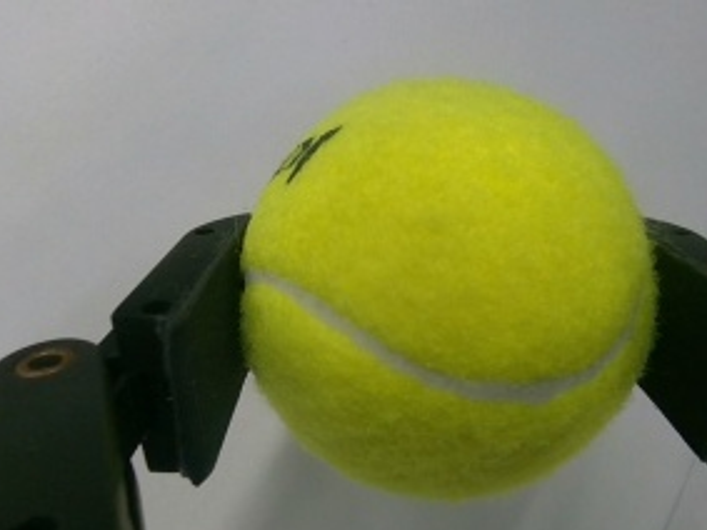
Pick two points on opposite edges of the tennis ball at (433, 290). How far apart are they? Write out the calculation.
Actual span ≈ 6.7 cm
Endpoints: (246, 290), (653, 290)
Span in pixels = 653 - 246 = 407 px
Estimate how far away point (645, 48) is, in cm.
21.4
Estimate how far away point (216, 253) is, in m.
0.092
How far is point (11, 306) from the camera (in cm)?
16.2
